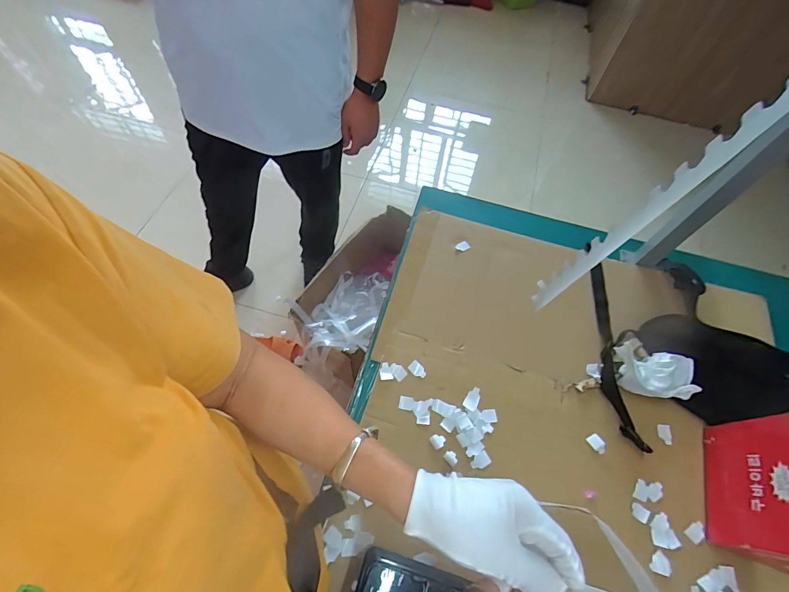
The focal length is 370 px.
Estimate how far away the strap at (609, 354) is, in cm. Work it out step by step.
Edge pixels: (593, 266), (642, 451)
Physical span ≈ 30.4 cm
Span in pixels = sqrt((642 - 593)^2 + (451 - 266)^2) = 191 px
Distance = focal length * physical span / span in pixels = 370 * 30.4 / 191 = 58.9 cm
